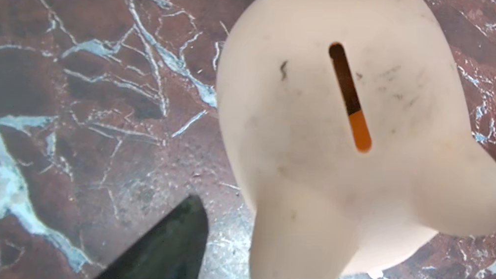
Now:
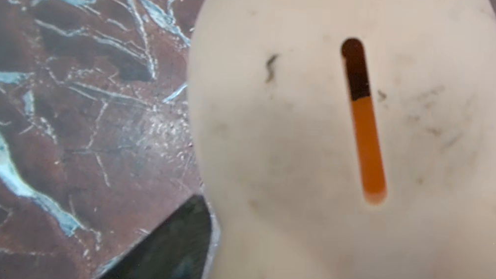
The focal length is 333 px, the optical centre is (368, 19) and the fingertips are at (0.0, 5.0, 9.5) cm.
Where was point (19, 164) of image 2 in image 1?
[36, 203]
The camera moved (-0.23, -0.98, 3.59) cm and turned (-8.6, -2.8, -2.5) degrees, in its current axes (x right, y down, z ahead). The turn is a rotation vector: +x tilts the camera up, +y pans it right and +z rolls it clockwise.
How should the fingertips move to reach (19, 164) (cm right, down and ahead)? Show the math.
Match in image 1: (36, 203)
Lens distortion: small
Without the rotation = (36, 203) rotated by (8.6, 2.8, 2.5) degrees = (80, 124)
Disparity in x = 80 - 19 = 61 px
Pixels from centre = 80 - 368 = -288 px
Depth = (focal length * move right - pixels from centre * move ahead) / disparity = (333 * (-0.23) - (-288) * 3.59) / 61 = (-76.59 - (-1033.92)) / 61 = 957.33 / 61 = 15.7 cm
Right of the camera ~ -16.5 cm
Down from the camera ~ 6.4 cm
Offset = (right, down, depth) - fingertips = (-16.5, 6.4, 15.7) - (0.0, 5.0, 9.5) = (-16.5, 1.4, 6.2) cm
Between the fingers? no
